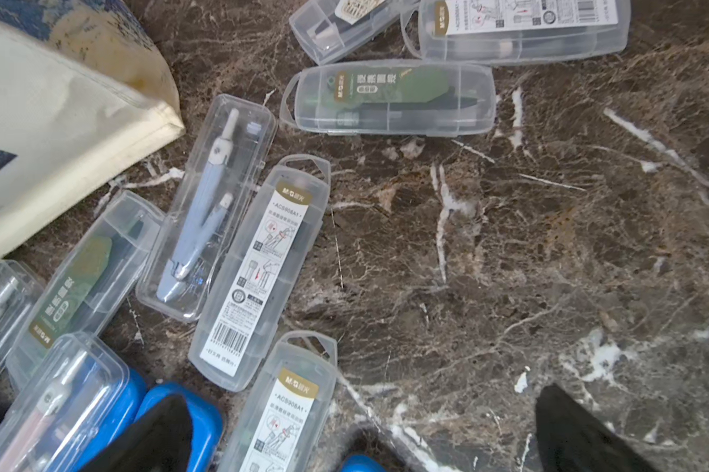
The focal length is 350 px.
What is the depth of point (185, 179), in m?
0.236
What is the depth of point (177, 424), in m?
0.090
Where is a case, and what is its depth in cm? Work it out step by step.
Position in the image: (234, 333)
Edge pixels: (227, 254), (294, 282)
Span in the image = √((294 − 227)² + (282 − 254)²) = 73 px
Real span ≈ 4.5 cm
Depth = focal length × real span ÷ span in the image = 350 × 4.5 ÷ 73 = 21.6 cm
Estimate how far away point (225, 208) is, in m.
0.229
